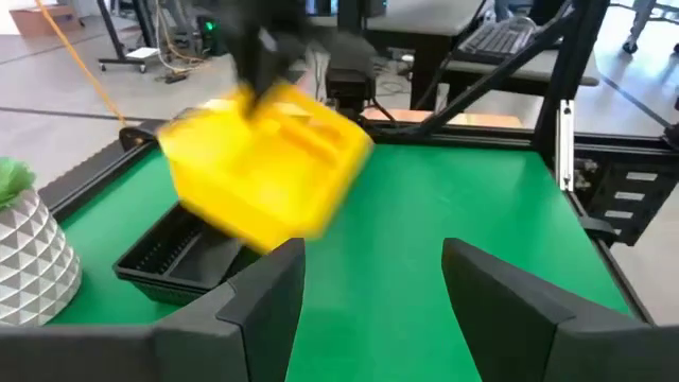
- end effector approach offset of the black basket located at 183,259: 27.0 cm.
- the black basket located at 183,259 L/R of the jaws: Left.
